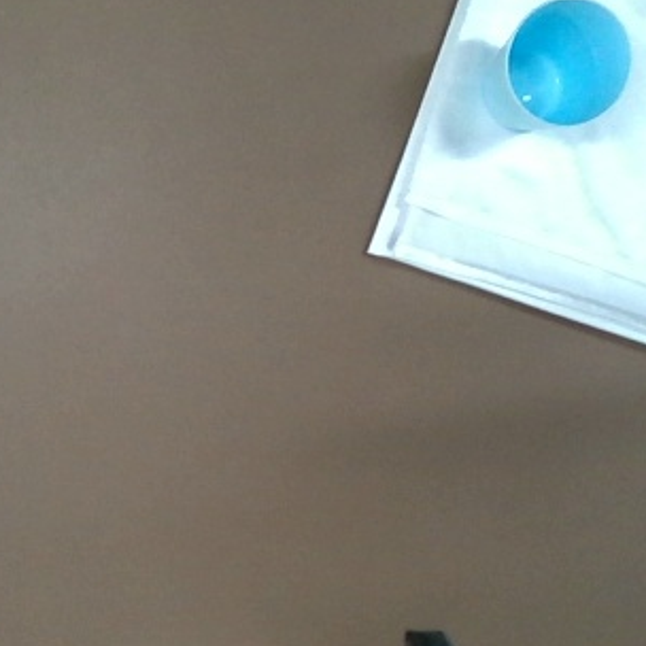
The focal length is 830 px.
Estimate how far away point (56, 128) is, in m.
0.591
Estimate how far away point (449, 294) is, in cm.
59.5
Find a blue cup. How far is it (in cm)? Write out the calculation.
Pixel: (559, 73)
Edge pixels: (551, 2), (563, 125)
Size in the image = sqrt((563 - 551)**2 + (125 - 2)**2) = 124 px
Physical size ~ 7.7 cm
Depth = focal length * physical size / size in the image = 830 * 7.7 / 124 = 51.5 cm
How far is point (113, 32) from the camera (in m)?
0.581
